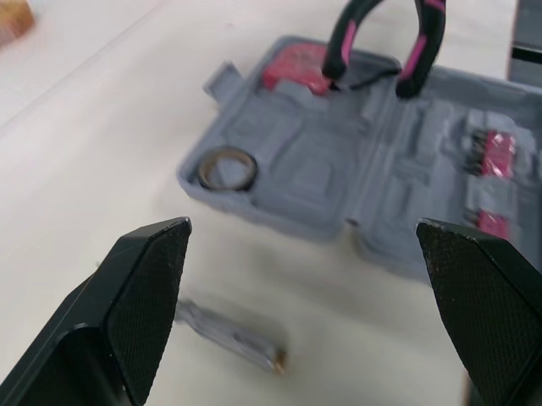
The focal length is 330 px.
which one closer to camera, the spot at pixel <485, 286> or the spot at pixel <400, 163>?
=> the spot at pixel <485, 286>
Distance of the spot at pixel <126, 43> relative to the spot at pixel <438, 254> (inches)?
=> 15.4 inches
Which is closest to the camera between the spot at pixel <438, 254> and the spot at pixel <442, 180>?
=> the spot at pixel <438, 254>
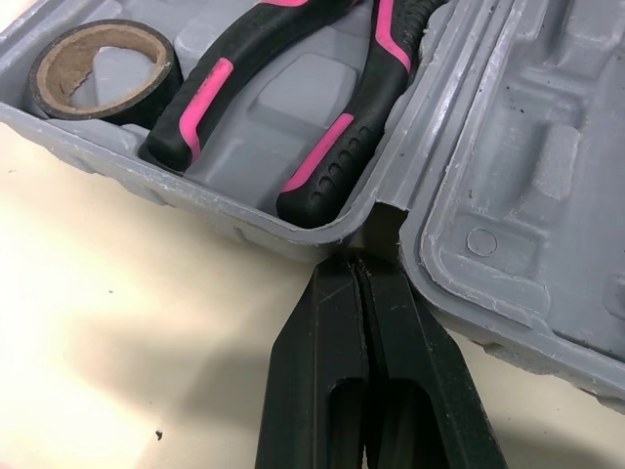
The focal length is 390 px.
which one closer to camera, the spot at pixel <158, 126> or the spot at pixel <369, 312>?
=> the spot at pixel <369, 312>
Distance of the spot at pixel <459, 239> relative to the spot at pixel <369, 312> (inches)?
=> 1.4 inches
